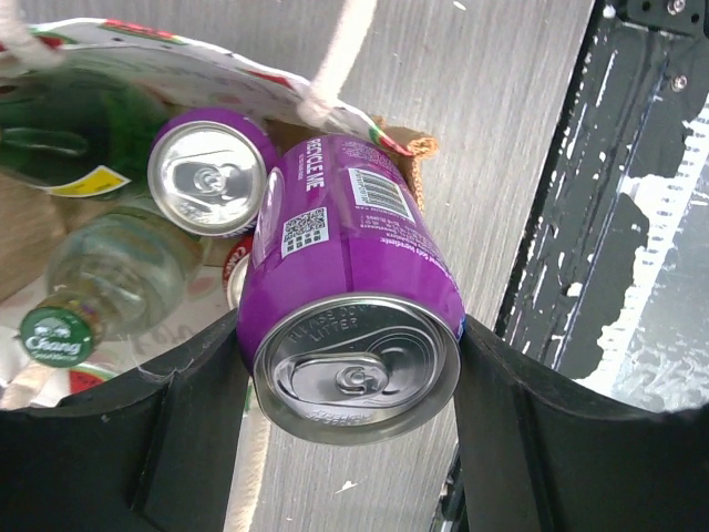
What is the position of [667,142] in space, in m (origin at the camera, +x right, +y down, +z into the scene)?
(0.250, -0.100, 0.342)

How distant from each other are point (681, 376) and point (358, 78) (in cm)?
42.1

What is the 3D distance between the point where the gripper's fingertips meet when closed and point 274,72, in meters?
0.094

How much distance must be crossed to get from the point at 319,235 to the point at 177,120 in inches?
4.79

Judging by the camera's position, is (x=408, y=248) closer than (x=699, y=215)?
Yes

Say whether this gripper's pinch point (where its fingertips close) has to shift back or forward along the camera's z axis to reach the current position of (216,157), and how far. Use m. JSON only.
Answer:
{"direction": "forward", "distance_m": 0.050}

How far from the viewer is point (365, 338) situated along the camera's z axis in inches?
4.29

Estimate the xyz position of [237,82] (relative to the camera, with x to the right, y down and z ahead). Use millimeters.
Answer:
(-57, -90, 209)

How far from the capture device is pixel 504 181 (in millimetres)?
340

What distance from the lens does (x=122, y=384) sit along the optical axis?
81 millimetres

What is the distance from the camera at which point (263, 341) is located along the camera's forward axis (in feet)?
0.353

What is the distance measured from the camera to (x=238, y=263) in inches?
8.68

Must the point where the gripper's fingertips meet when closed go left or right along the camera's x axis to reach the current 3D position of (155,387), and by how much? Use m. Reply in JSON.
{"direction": "left", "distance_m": 0.034}

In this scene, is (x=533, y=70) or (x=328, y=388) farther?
(x=533, y=70)

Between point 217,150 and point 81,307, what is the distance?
0.088 metres

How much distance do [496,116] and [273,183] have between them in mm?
224

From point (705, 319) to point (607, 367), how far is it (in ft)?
0.331

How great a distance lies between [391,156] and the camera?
18.6 cm

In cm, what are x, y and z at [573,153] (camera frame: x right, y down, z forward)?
(17.2, -9.0, 33.9)

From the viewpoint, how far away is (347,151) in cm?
16.3

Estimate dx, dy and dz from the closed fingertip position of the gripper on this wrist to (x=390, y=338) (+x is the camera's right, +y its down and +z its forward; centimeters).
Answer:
(1.1, 0.1, -3.9)

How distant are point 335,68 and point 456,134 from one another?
0.195 m

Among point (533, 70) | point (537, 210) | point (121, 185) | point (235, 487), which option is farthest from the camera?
point (537, 210)

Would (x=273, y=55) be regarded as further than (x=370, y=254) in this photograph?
Yes

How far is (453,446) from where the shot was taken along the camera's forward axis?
0.425 m

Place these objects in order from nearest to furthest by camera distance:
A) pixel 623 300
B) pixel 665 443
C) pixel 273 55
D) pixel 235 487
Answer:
pixel 665 443 < pixel 235 487 < pixel 273 55 < pixel 623 300

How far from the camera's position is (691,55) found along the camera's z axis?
1.054ft
